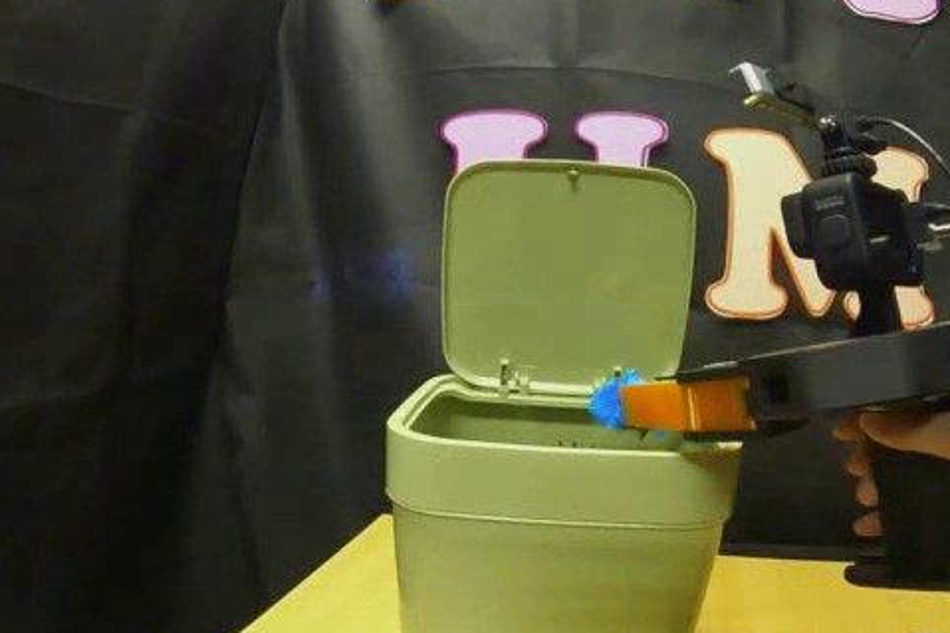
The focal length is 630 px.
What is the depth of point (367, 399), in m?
0.931
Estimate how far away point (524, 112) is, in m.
0.793
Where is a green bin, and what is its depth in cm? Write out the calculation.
Position in the image: (556, 508)
Opposite edges: (387, 467), (736, 467)
Apparent size = 736 − 387 = 349 px
Real size ≈ 18.4 cm
Depth = focal length × real size / apparent size = 630 × 18.4 / 349 = 33.2 cm
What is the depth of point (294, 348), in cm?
92.0
